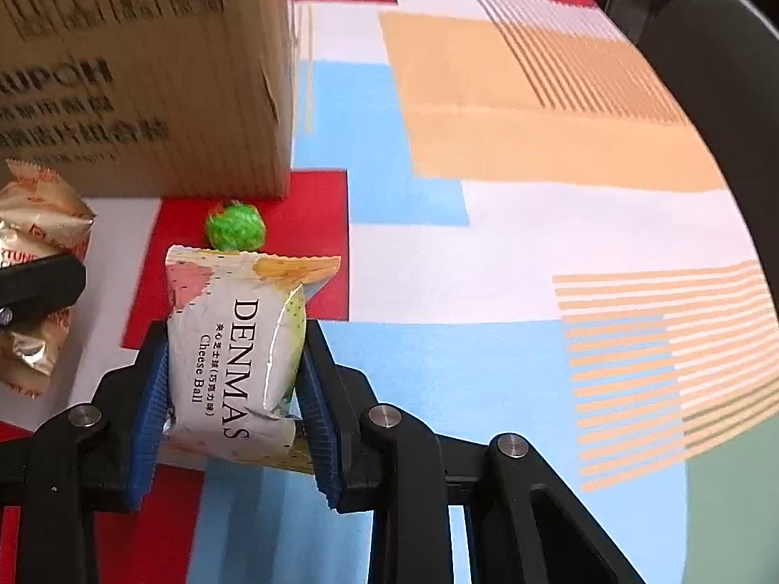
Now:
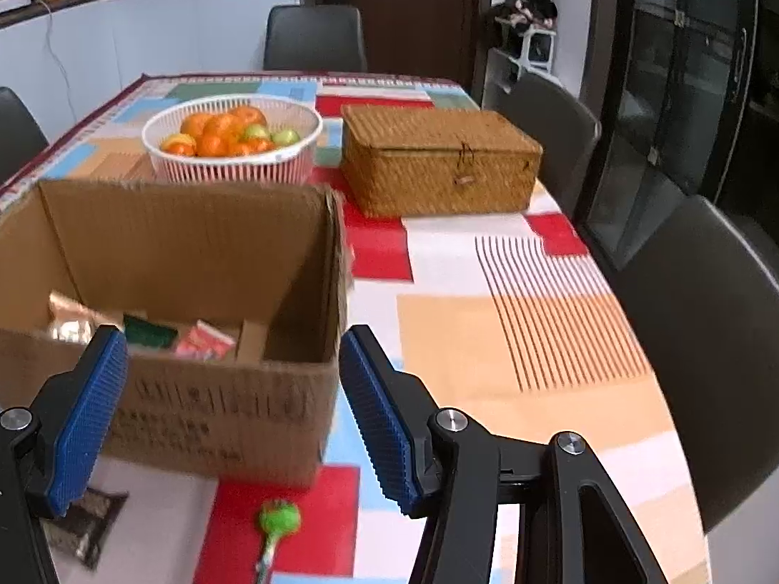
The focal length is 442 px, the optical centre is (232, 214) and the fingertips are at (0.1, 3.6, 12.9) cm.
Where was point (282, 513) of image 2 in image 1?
[234, 216]
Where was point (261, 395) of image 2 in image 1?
out of view
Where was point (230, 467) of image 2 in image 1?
[163, 157]
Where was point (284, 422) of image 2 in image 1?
[196, 12]
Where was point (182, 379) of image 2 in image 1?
out of view
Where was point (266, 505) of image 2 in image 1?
[215, 209]
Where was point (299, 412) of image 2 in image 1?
out of view
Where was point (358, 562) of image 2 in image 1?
[353, 300]
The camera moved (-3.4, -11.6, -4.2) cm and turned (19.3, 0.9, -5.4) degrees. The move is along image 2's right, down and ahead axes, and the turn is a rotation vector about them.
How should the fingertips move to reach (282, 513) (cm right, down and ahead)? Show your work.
Match in image 1: (234, 216)
Lens distortion: too large to triangulate
Depth ≈ 21.8 cm
Right of the camera ≈ 3.0 cm
Down from the camera ≈ 17.8 cm
From the fingertips = (right, down, depth) - fingertips = (3.0, 17.8, 21.8) - (0.1, 3.6, 12.9) = (2.9, 14.2, 8.9) cm
Between the fingers? no
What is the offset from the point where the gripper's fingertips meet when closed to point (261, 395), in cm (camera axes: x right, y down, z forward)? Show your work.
Match in image 1: out of view, so can't triangulate
Depth ≈ 17.9 cm
Right of the camera ≈ 1.2 cm
Down from the camera ≈ 7.8 cm
From the fingertips = (right, down, depth) - fingertips = (1.2, 7.8, 17.9) - (0.1, 3.6, 12.9) = (1.1, 4.2, 5.0) cm
Between the fingers? no
